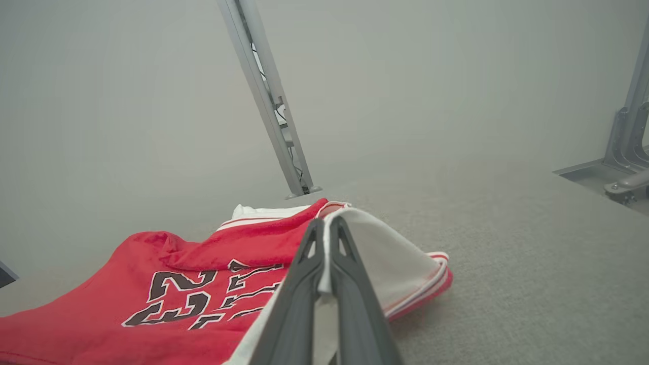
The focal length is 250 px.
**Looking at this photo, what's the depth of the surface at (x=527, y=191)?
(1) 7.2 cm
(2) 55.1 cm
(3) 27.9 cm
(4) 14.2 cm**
3

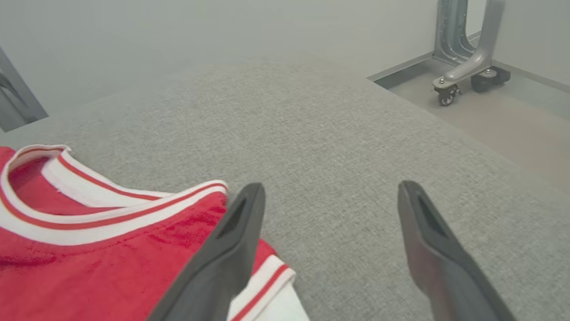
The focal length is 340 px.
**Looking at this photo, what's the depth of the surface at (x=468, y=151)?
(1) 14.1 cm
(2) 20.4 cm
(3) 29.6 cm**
2

